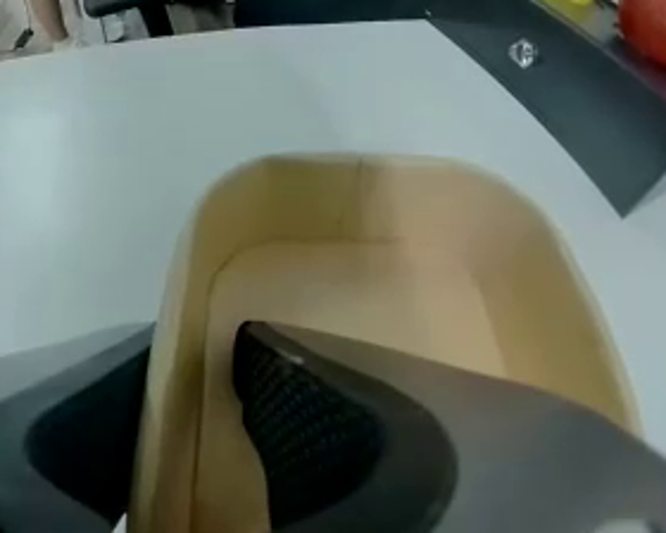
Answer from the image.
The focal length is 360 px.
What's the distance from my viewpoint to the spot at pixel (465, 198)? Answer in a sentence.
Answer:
That's 15.4 cm.
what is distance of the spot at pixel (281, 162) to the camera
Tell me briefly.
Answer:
Approximately 12.6 cm.
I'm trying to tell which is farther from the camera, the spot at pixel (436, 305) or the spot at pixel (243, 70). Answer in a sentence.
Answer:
The spot at pixel (243, 70) is the more distant one.
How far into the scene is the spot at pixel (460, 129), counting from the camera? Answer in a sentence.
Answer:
I'd estimate 22.1 cm.
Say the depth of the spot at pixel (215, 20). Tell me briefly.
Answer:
Roughly 158.9 cm.
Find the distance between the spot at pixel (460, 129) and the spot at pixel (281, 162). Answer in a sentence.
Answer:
It's about 14.6 cm.
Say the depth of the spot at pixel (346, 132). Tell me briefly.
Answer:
Depth: 19.6 cm.
